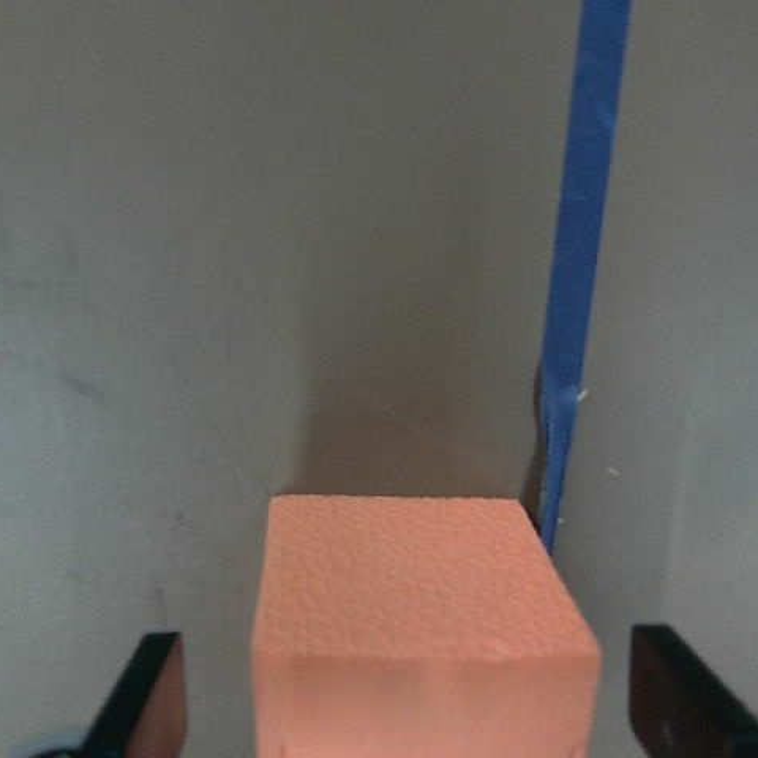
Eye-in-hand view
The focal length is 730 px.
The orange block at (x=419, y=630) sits 3.5 centimetres from the gripper's fingertips.
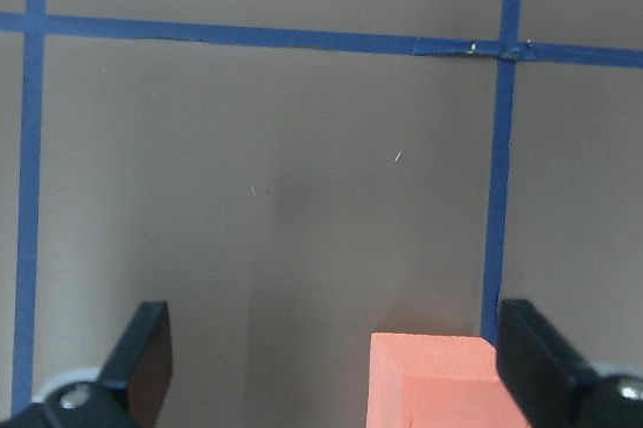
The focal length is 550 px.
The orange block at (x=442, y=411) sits 9.9 centimetres from the gripper's fingertips.
